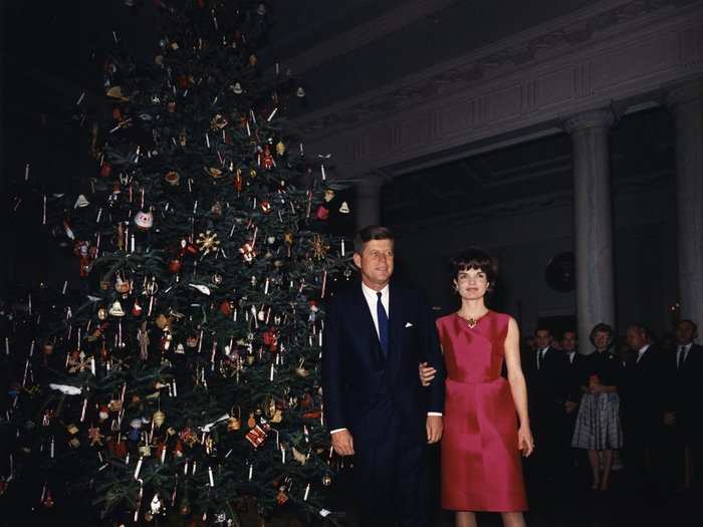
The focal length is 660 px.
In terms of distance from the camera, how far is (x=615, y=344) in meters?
8.88

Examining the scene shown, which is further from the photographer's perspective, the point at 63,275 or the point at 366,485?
the point at 63,275

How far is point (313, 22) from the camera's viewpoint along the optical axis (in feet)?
35.2

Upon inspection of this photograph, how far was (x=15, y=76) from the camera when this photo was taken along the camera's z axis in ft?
38.9

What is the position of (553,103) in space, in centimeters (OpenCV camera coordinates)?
(316, -250, 1038)

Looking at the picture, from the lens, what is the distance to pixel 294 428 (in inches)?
188

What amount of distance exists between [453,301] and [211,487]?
16.5 metres

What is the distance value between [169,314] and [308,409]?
124 cm

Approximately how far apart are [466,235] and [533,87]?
30.3 feet

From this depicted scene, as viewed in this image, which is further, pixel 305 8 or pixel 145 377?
pixel 305 8

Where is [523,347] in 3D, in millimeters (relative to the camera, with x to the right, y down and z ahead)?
(1728, 846, 6656)

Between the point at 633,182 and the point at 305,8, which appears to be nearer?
the point at 305,8

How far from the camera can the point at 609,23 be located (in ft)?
31.5

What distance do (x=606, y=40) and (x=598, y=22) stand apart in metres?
0.31

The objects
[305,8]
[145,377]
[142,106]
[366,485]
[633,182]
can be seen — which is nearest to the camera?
[366,485]

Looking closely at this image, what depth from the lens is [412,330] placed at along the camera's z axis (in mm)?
3502

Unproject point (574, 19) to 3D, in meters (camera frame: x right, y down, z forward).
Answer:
(3.27, -3.57, 9.72)

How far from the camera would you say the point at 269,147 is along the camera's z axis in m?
5.25

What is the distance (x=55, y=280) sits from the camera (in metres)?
13.3

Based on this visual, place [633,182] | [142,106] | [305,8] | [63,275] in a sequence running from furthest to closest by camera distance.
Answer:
[633,182]
[63,275]
[305,8]
[142,106]

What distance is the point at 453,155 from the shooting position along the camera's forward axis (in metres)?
12.3

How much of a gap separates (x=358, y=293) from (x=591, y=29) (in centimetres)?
799

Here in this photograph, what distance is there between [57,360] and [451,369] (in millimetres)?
3266
